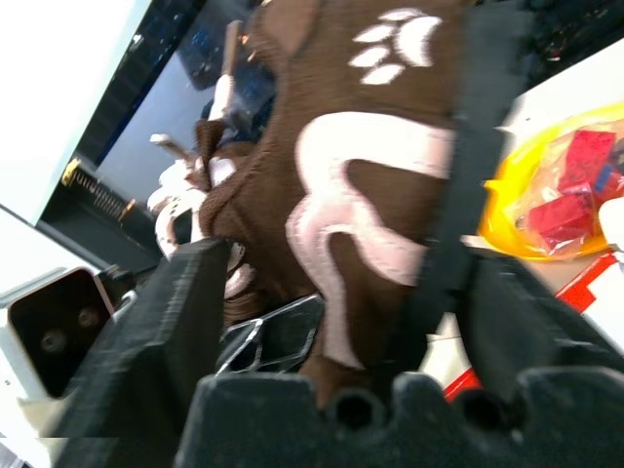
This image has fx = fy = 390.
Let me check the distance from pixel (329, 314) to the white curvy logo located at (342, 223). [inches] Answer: 1 inch
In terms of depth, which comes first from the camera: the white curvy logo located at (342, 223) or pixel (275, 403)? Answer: Pixel (275, 403)
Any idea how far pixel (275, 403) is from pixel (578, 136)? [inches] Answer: 18 inches
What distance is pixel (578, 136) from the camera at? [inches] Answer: 15 inches
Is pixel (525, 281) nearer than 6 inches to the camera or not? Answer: Yes
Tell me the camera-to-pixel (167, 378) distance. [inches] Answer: 3 inches
